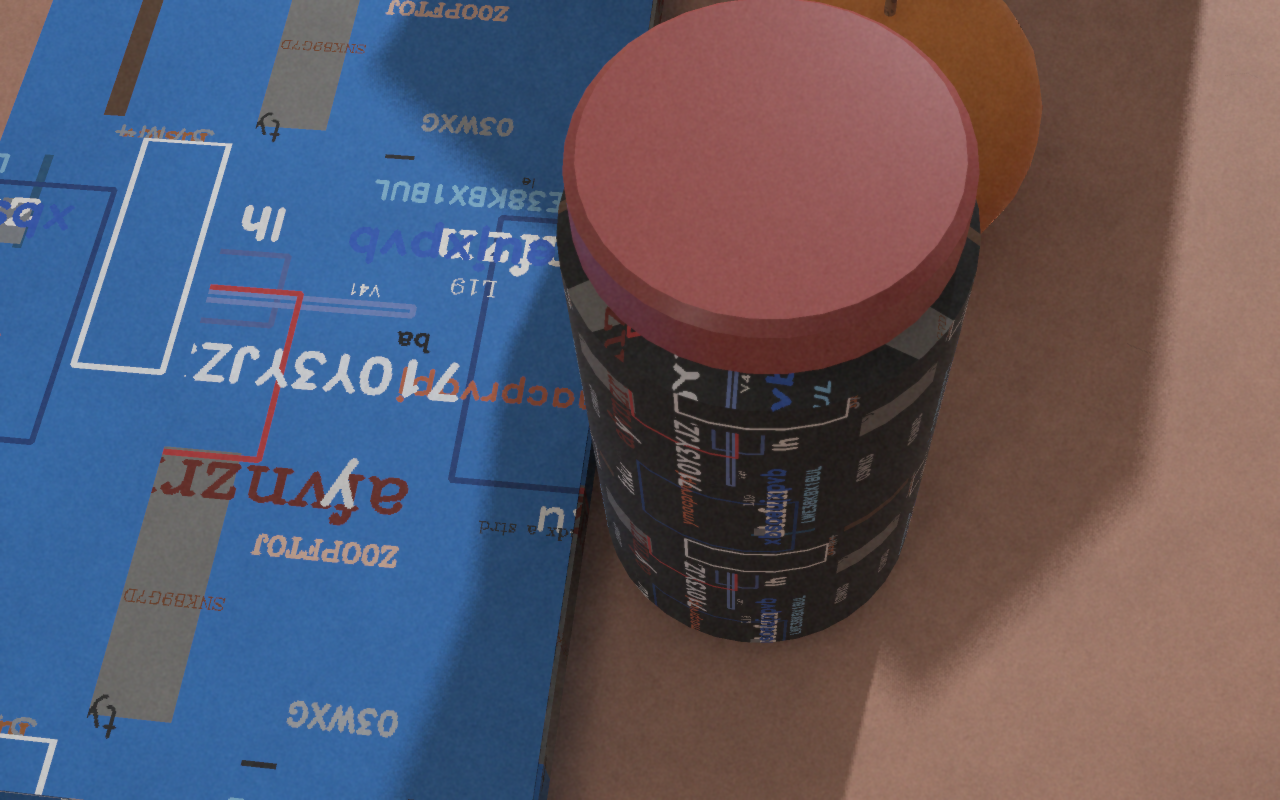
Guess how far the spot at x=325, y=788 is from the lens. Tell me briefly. That's 31.9 cm.
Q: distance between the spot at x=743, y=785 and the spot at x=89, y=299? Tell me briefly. ~19.5 cm
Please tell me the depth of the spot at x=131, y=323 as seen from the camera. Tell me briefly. The spot at x=131, y=323 sits about 37.3 cm away.
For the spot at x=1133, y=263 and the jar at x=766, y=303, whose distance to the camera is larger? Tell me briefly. That would be the spot at x=1133, y=263.
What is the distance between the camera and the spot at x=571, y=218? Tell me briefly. The camera is 23.5 cm from the spot at x=571, y=218.
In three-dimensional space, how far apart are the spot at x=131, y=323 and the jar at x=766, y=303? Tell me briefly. About 20.6 cm apart.
